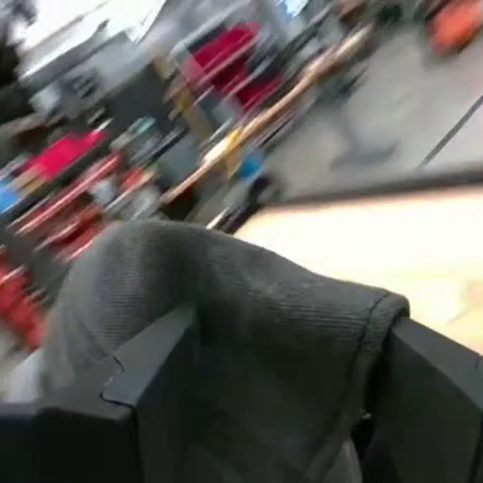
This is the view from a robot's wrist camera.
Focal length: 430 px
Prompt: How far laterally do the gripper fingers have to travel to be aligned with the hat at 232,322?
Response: Left: 0.4 in

